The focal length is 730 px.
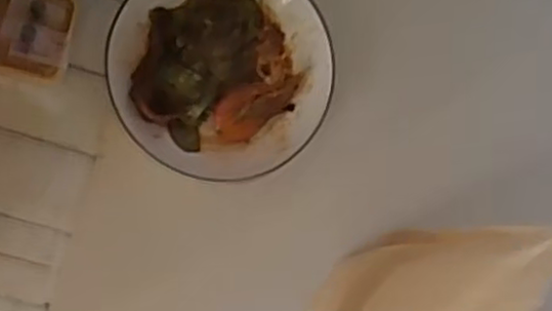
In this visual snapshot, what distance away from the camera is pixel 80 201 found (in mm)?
668

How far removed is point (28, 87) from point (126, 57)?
9.4cm

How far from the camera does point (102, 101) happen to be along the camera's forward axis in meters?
0.67

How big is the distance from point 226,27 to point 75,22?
0.14 metres

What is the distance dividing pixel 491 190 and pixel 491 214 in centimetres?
2.6

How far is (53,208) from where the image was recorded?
0.66 meters

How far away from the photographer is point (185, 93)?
0.66 metres

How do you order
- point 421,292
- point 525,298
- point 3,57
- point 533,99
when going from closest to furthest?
point 525,298
point 421,292
point 3,57
point 533,99

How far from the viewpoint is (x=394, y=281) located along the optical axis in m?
0.59

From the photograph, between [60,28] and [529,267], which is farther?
[60,28]

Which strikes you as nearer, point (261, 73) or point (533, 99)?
point (261, 73)

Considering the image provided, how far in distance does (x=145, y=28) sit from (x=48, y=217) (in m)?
0.19

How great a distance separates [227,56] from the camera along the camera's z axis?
0.68 meters

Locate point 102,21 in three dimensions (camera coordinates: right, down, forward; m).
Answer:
(-0.158, -0.123, 0.663)

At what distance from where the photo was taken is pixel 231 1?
0.69m

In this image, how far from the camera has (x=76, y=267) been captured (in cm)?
67.0

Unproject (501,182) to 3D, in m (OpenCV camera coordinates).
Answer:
(0.238, 0.029, 0.813)

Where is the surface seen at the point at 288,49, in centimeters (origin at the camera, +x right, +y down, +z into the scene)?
(1.1, -9.8, 69.6)

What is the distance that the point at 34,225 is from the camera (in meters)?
0.66

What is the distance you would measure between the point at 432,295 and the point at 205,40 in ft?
0.98

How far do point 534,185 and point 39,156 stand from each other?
0.51m

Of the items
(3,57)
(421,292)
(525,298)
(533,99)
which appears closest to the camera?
(525,298)

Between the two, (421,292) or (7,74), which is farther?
(7,74)
